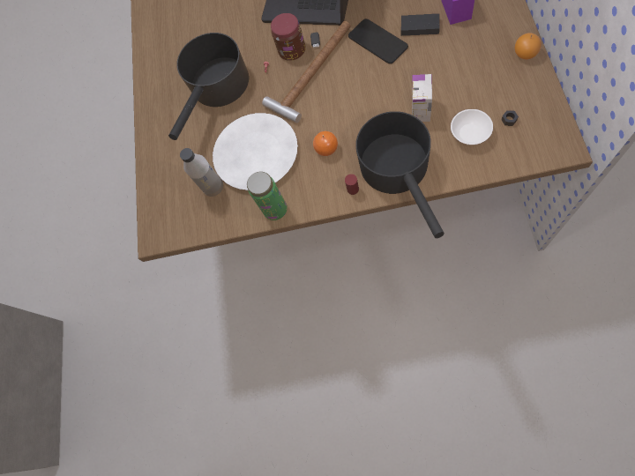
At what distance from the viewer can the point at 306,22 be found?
1389 mm

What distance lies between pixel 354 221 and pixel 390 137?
26.34 inches

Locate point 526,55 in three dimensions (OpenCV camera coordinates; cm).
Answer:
(51.8, -45.3, 121.3)

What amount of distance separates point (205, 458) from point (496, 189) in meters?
1.402

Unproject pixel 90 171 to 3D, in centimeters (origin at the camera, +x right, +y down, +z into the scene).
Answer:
(-98.0, -28.8, 214.4)

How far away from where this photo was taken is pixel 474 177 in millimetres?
1157

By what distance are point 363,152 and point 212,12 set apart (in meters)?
0.674

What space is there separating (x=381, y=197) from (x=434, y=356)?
0.728 meters

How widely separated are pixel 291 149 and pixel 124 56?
151.8cm

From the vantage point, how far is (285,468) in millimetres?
1607

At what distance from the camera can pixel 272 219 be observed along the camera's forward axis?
119.4cm

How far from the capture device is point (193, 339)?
1.808 metres

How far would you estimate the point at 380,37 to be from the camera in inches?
52.38

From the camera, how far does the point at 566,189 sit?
1.378m

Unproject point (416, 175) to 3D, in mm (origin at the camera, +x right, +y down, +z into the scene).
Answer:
(227, -142, 1120)

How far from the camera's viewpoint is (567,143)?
3.767 ft

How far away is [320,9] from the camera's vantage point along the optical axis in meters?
1.393
